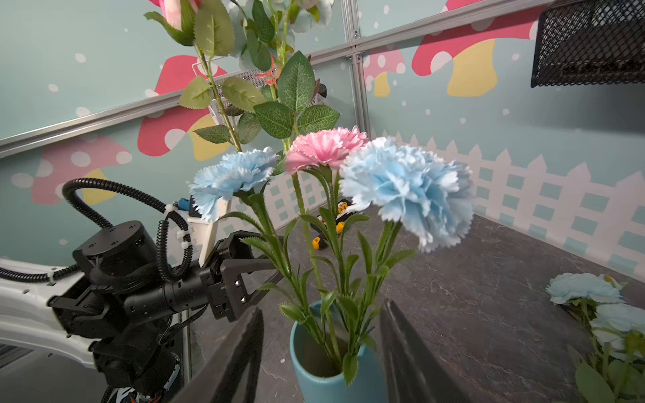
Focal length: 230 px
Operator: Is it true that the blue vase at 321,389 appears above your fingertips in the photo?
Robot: no
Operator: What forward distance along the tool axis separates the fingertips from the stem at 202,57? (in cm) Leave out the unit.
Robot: 18.9
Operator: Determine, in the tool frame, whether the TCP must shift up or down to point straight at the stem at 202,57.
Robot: up
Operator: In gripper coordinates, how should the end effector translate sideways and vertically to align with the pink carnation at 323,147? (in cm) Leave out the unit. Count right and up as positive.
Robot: [0.3, 4.2]
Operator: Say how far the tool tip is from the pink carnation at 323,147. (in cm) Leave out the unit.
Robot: 11.2
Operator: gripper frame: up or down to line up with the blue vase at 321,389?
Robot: down
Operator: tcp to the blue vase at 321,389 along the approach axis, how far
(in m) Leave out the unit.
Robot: 0.033
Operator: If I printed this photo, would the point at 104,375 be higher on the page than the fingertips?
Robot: no
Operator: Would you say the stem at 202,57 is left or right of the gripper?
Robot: left
